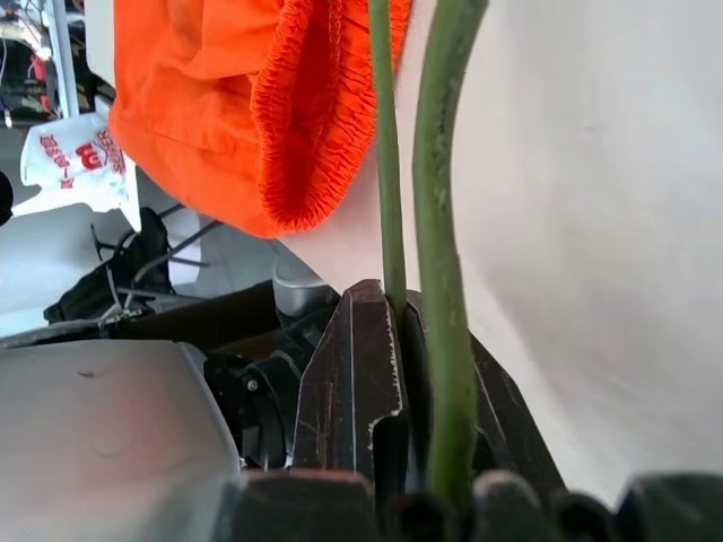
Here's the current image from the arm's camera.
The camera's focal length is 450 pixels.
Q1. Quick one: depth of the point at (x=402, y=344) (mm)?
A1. Its depth is about 73 millimetres.

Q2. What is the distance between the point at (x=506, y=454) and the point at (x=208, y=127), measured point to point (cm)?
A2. My estimate is 20.2 centimetres.

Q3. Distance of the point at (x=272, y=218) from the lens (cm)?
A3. The point at (x=272, y=218) sits about 17.5 centimetres away.

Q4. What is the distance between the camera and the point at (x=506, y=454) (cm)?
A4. 5.8 centimetres.

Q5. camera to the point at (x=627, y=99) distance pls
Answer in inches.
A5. 3.9 inches, roughly.

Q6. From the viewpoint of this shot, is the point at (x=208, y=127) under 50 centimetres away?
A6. yes

